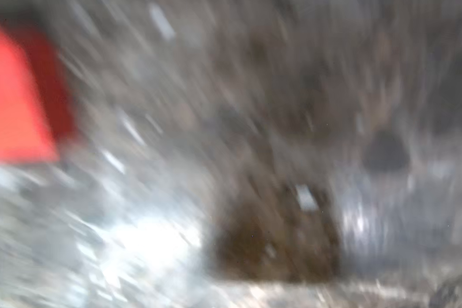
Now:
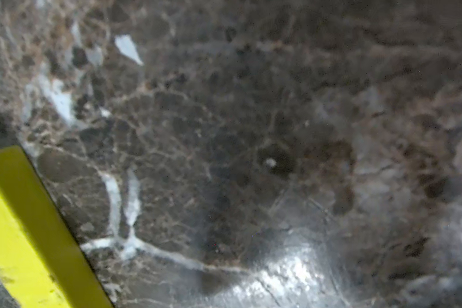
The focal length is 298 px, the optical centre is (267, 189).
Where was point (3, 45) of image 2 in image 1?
out of view
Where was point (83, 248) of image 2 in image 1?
out of view
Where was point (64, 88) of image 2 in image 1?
out of view
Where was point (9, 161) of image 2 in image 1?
out of view
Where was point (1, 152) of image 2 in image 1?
out of view
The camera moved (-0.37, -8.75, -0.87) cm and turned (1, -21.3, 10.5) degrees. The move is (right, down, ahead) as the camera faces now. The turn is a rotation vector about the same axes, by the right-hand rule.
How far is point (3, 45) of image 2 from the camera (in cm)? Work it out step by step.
Match in image 1: out of view, so can't triangulate
Depth by eye ≈ 8.8 cm
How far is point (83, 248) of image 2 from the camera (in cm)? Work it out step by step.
Match in image 1: out of view, so can't triangulate
Depth by eye ≈ 11.3 cm
